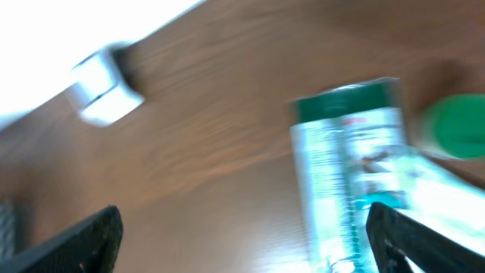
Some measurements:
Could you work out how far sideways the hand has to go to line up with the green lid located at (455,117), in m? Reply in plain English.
Measured left/right from the fingertips, the green lid located at (455,117) sits 0.229 metres right.
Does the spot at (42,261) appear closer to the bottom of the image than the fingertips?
Yes.
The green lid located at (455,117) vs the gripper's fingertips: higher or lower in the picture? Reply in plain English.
In the picture, the green lid located at (455,117) appears higher than the gripper's fingertips.
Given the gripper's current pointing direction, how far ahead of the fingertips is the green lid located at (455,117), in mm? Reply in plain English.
Along where the gripper points, the separation between its tips and the green lid located at (455,117) is 174 millimetres.
